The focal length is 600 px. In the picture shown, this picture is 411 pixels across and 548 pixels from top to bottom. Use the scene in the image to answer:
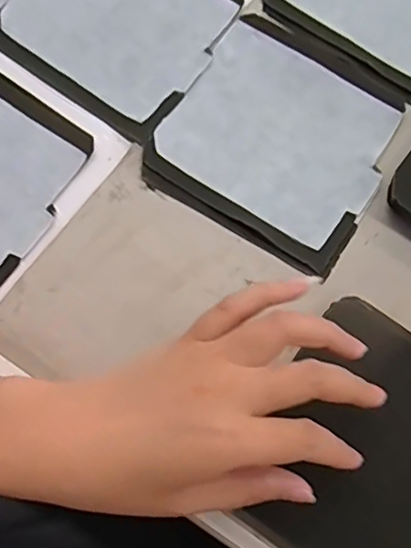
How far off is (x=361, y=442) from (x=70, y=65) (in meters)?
0.298

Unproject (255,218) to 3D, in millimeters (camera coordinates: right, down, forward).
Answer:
(31, -33, 371)

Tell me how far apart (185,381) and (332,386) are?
0.069 m

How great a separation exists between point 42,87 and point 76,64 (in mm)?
26

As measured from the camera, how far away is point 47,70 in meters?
0.412

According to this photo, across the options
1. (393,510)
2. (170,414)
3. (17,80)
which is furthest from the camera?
(17,80)

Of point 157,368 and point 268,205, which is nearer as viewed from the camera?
point 157,368

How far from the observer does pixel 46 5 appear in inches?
16.74

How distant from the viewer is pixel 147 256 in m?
0.371

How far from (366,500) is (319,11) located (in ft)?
1.032

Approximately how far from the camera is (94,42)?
0.414 m

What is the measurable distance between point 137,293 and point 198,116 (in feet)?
0.392

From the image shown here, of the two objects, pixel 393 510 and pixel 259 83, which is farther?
pixel 259 83

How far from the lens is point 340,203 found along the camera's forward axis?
0.368 meters

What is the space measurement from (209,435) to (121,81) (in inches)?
9.81

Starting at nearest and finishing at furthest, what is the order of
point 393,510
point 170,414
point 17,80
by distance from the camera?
point 170,414 → point 393,510 → point 17,80

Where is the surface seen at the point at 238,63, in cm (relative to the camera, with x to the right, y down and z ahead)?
(2.3, -13.6, 39.8)

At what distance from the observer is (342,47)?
0.398 metres

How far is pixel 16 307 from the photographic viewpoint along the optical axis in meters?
0.363

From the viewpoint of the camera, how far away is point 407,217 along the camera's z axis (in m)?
0.357

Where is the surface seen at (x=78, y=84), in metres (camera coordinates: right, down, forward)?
(-0.079, -0.120, 0.404)

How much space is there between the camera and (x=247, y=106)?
0.390m
